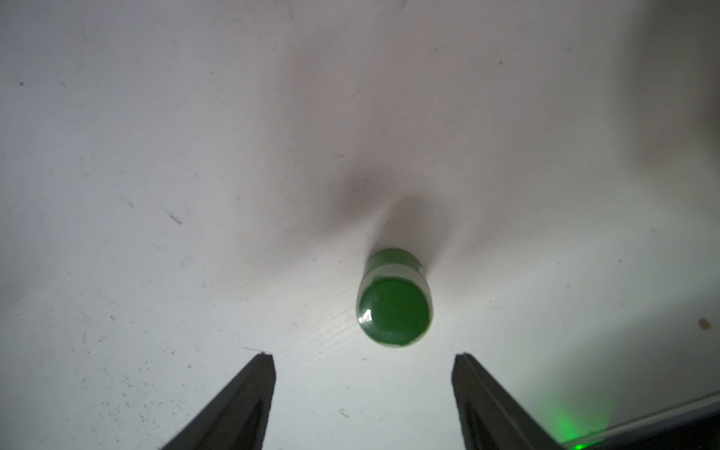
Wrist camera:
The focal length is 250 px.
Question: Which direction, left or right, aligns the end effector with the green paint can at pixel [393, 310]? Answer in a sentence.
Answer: Compared with the jaws, the green paint can at pixel [393, 310] is off to the right.

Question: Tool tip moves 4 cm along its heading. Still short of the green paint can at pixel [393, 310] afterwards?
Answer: Nope.

